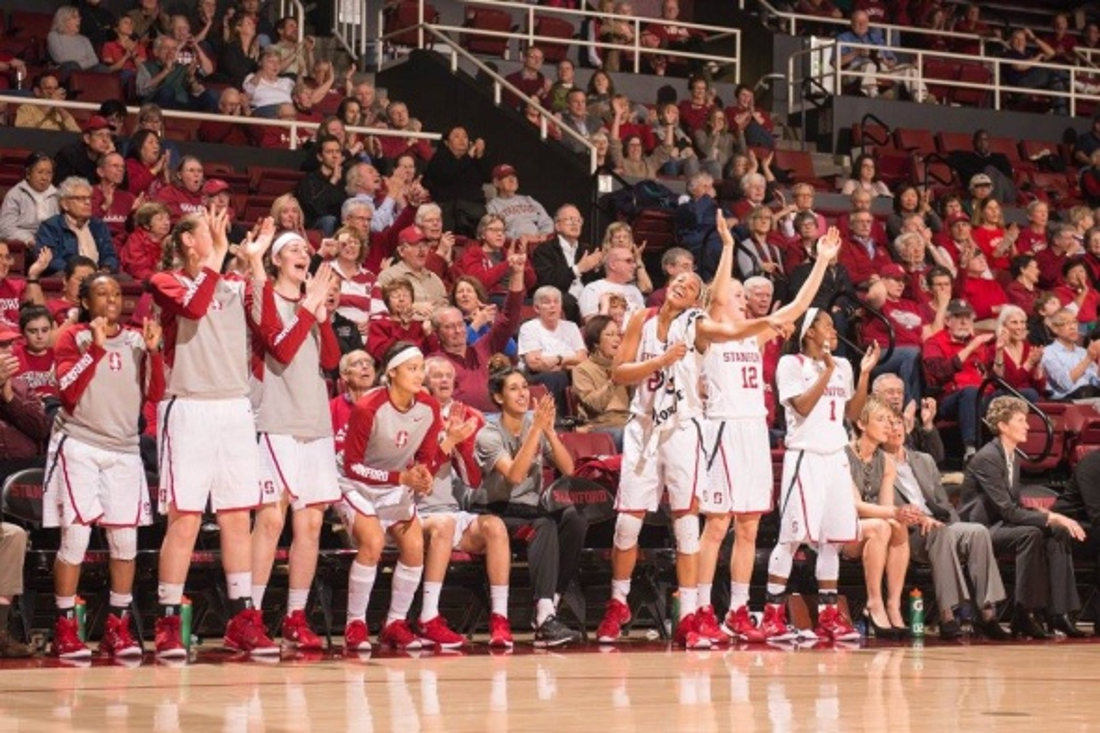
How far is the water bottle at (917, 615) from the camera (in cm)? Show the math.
Edge pixels: (916, 587), (916, 638)
Actual span ≈ 28.0 cm
Span in pixels = 638 - 587 = 51 px
Focal length ≈ 1910 px
Distance = focal length * actual span / span in pixels = 1910 * 28.0 / 51 = 1048.6 cm
